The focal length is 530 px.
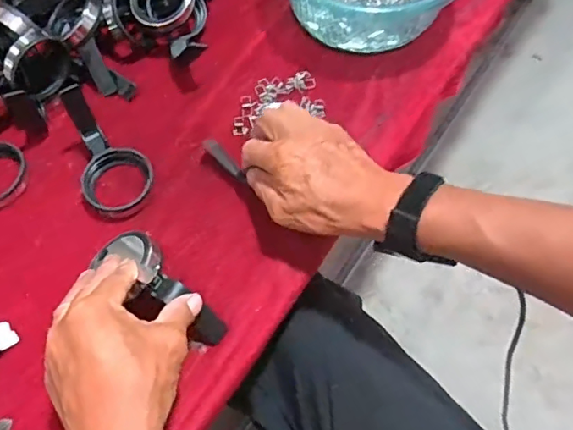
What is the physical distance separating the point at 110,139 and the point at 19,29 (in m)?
0.151

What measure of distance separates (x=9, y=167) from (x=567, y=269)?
511mm

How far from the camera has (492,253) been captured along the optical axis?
0.402 metres

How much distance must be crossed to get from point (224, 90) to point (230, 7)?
0.390ft

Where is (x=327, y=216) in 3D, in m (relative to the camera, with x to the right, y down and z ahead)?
(0.033, 0.001, 0.446)

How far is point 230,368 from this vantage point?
1.517 feet

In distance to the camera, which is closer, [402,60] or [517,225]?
[517,225]

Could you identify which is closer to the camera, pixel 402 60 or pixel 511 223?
pixel 511 223

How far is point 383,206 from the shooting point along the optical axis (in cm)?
42.9

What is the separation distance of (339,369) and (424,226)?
7.47 inches

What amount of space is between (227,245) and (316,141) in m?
0.136

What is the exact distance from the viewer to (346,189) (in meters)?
0.441

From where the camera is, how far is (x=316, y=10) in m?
0.597

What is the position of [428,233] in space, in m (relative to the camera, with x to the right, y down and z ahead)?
(0.105, 0.013, 0.414)

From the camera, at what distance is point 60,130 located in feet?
1.749

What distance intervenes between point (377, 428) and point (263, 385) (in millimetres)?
117

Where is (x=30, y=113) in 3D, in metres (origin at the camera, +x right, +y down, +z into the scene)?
(-0.278, -0.110, 0.534)

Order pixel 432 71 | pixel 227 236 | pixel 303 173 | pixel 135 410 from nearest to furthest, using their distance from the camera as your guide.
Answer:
1. pixel 135 410
2. pixel 303 173
3. pixel 227 236
4. pixel 432 71

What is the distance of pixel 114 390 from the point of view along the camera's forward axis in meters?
0.334

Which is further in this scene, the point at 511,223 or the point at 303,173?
the point at 303,173

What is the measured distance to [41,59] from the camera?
536 mm

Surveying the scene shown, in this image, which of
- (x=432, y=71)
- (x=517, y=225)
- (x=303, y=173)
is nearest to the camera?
(x=517, y=225)

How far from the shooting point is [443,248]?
0.413m
